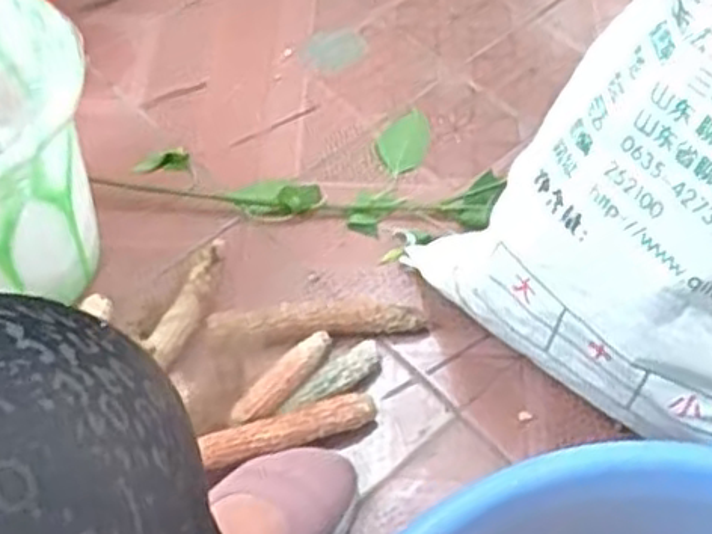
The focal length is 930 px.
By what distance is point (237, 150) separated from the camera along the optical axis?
3.189 ft

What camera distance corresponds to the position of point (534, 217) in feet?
2.252

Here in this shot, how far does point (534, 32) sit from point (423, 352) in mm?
443

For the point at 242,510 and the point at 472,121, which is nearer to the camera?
the point at 242,510

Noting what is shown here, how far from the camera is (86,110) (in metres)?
1.005

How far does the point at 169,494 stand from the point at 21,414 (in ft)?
0.208

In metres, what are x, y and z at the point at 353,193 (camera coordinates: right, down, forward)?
(-0.002, -0.073, 0.933)

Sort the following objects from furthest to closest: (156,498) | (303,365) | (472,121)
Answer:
(472,121), (303,365), (156,498)

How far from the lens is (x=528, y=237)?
0.693m

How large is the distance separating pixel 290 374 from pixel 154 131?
35.2 cm

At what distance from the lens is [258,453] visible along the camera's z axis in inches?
29.53

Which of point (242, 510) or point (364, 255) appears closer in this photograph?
point (242, 510)

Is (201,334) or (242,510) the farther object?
(201,334)

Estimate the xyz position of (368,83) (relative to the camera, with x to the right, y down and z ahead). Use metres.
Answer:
(0.014, -0.202, 1.023)

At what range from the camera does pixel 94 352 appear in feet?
1.067

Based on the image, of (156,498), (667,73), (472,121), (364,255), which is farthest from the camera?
(472,121)

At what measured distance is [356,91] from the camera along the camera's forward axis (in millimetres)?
1017

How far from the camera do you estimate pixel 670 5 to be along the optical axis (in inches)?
22.87

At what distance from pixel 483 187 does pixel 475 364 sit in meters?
0.192

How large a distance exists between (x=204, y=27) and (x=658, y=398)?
683 millimetres

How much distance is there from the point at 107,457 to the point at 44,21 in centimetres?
53.2

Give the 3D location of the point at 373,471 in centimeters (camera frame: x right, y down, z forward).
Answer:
(1.5, 17.3, 78.6)

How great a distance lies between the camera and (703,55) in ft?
1.787
